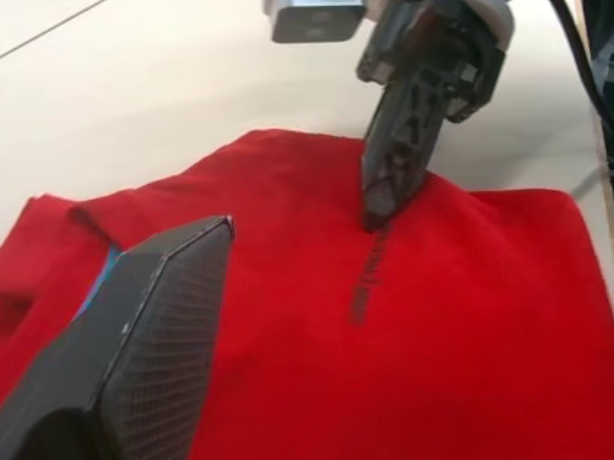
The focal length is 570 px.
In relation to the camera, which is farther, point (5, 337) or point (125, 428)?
point (5, 337)

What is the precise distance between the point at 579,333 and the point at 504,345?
0.028 m

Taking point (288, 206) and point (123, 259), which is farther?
point (288, 206)

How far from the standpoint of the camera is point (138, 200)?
245 mm

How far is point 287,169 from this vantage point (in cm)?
27.0

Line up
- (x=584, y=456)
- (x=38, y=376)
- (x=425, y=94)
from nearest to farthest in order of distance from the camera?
(x=38, y=376) → (x=584, y=456) → (x=425, y=94)

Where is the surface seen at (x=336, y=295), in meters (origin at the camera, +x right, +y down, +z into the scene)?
(0.011, 0.024, 0.212)

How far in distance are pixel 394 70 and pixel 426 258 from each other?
0.276 ft

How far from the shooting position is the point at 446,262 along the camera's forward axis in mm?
221

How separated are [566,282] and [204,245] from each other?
0.165 m

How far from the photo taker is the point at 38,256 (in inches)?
8.97

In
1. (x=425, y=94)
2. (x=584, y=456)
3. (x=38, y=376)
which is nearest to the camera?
(x=38, y=376)

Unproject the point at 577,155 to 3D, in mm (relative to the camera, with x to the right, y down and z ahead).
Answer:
(141, -39, 284)

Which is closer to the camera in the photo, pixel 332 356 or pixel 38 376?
pixel 38 376

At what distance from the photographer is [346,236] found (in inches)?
9.28

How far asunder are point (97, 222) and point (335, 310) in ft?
0.334

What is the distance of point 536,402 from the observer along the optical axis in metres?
0.176

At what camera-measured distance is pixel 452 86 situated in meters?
0.239

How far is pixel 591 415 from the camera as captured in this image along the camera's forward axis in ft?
0.561

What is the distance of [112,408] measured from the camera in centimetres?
6.1

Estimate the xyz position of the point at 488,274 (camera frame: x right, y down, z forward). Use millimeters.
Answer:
(70, 17, 215)

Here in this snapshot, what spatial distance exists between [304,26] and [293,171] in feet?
0.219

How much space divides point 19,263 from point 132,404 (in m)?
0.183
